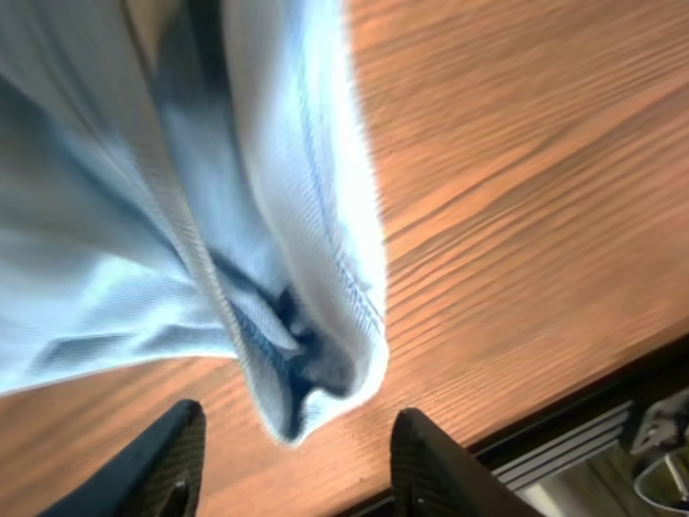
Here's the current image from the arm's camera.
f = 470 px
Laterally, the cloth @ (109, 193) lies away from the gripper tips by 2.0in to the left.
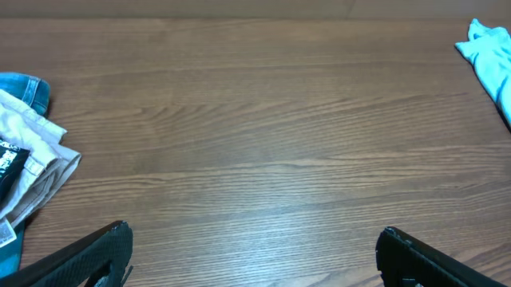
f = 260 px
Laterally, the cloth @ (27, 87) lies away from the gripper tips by 12.9in to the left.
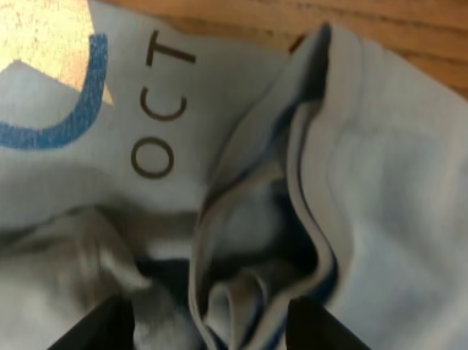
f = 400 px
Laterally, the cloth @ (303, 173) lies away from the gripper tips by 1.1in to the right.
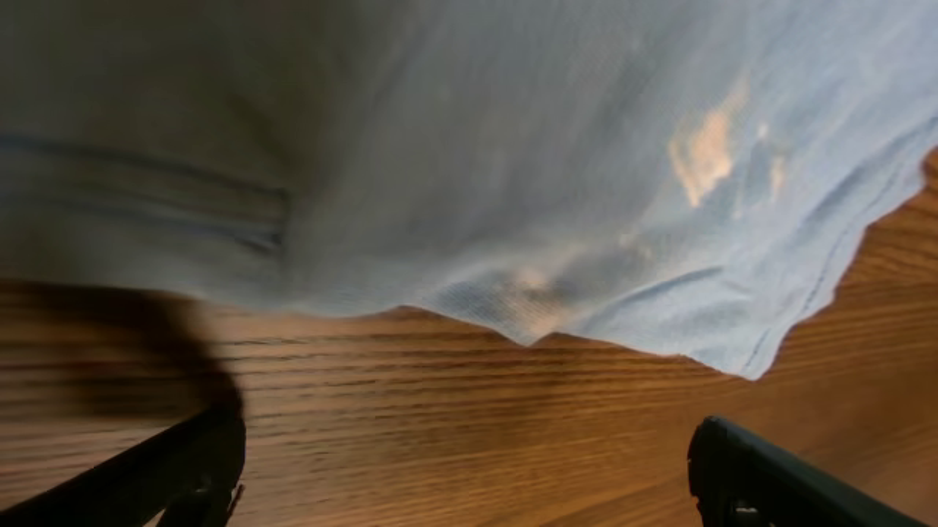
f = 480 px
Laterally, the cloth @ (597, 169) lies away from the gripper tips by 1.1in to the right.
